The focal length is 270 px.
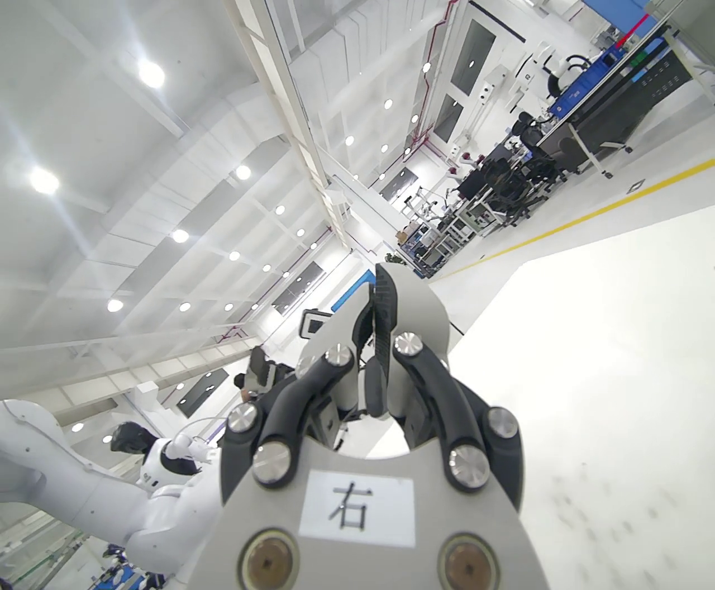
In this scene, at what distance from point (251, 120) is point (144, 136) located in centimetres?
137.1

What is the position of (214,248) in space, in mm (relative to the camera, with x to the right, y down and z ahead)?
(-2810, -593, 5200)

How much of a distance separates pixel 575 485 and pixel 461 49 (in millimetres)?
7794

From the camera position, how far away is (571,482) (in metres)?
0.208

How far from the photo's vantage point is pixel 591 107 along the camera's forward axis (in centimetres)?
244.6

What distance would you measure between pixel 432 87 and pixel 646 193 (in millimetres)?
5988

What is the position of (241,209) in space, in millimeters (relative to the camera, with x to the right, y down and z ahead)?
(-2231, -1332, 5106)

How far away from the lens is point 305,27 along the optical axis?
3.739 metres

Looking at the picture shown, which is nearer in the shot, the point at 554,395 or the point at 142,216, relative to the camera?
the point at 554,395

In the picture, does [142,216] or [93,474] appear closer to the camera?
[93,474]

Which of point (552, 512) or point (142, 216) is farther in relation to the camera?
point (142, 216)

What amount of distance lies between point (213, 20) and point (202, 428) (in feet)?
24.685

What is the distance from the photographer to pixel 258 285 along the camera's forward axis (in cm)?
700.4

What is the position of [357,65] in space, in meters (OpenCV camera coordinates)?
(0.008, -3.696, 4.534)

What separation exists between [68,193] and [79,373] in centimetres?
351.9

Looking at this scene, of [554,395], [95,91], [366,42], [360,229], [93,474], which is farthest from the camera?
[360,229]

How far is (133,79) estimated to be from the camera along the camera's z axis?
2480 millimetres

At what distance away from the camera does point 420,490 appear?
57 mm

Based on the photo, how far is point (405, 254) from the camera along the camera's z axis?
238.13 inches

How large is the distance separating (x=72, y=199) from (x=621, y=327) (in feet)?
14.844

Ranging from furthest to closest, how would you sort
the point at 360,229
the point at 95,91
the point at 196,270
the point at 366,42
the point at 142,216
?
the point at 360,229 > the point at 196,270 > the point at 366,42 > the point at 142,216 > the point at 95,91

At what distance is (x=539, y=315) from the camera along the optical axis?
0.434 metres

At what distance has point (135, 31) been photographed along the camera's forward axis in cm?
222.2
